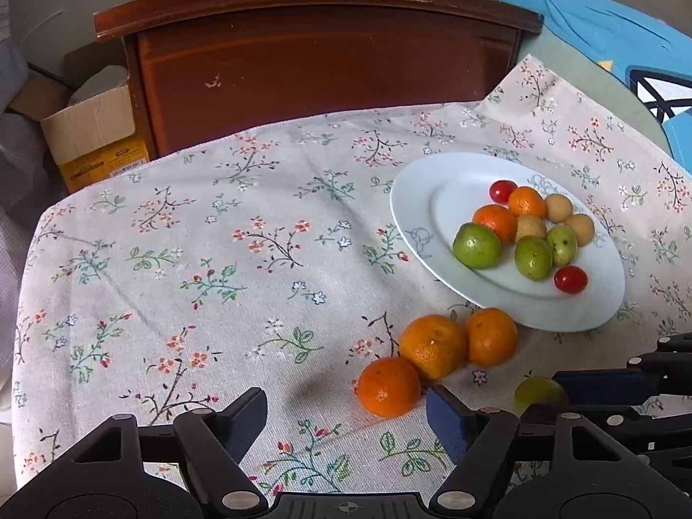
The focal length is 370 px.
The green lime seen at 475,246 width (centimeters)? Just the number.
3.1
